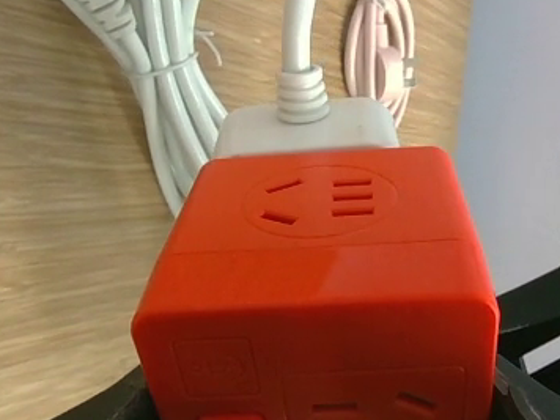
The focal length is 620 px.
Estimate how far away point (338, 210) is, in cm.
11.4
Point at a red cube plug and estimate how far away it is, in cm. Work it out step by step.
Pixel: (315, 329)
Opposite edges: (136, 349), (496, 331)
Apparent size = sqrt((496 - 136)^2 + (349 - 331)^2) = 360 px
Real size ≈ 5.7 cm
Distance from the camera = focal length * real size / apparent size = 620 * 5.7 / 360 = 9.8 cm
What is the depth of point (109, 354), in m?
0.286
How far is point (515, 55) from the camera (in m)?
0.619
